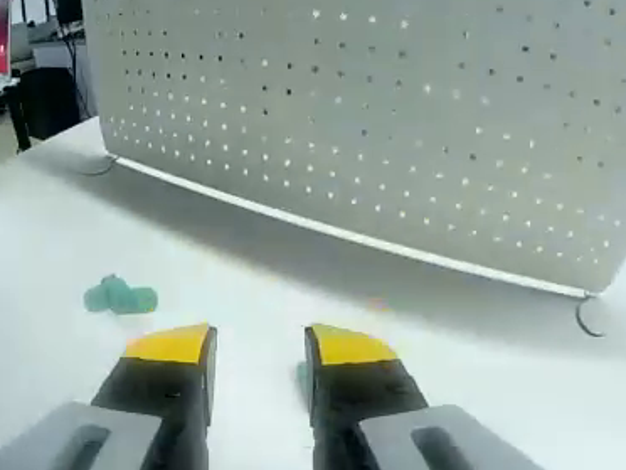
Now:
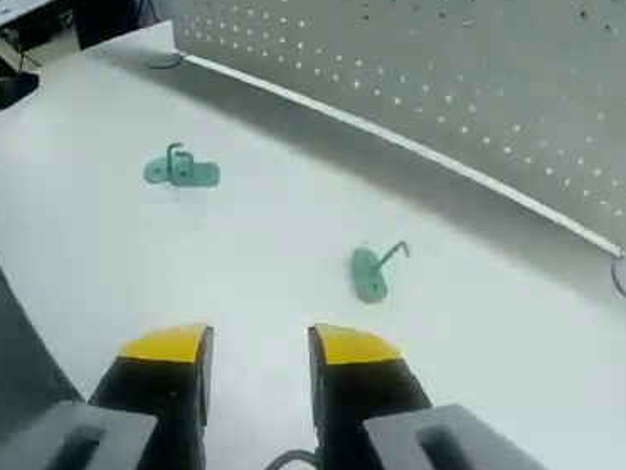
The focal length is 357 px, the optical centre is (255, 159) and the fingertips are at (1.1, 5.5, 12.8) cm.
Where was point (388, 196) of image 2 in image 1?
[330, 296]
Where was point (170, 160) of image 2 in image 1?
[108, 288]
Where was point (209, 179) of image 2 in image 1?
[148, 304]
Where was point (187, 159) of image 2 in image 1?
[124, 285]
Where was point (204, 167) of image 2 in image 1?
[141, 292]
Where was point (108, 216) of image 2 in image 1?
[56, 351]
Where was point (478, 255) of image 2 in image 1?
[432, 344]
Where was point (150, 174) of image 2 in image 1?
[90, 303]
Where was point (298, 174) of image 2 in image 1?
[235, 287]
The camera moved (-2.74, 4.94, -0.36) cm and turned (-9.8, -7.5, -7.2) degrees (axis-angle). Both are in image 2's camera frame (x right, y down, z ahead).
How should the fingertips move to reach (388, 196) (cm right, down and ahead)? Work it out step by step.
Match in image 1: (330, 296)
Lens distortion: too large to triangulate
Depth ≈ 31.3 cm
Right of the camera ≈ 12.3 cm
Down from the camera ≈ 3.4 cm
From the fingertips = (right, down, depth) - fingertips = (12.3, 3.4, 31.3) - (1.1, 5.5, 12.8) = (11.2, -2.1, 18.5) cm
Between the fingers? no
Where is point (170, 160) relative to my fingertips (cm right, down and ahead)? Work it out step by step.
Match in image 1: (108, 288)
Lens distortion: too large to triangulate
Depth ≈ 33.4 cm
Right of the camera = (x - centre x) * depth / focal length = (170 - 255) * 33.4 / 357 = -8.0 cm
Down from the camera = (y - centre y) * depth / focal length = (160 - 159) * 33.4 / 357 = 0.1 cm
From the fingertips = (right, down, depth) - fingertips = (-8.0, 0.1, 33.4) - (1.1, 5.5, 12.8) = (-9.1, -5.4, 20.6) cm
Between the fingers? no
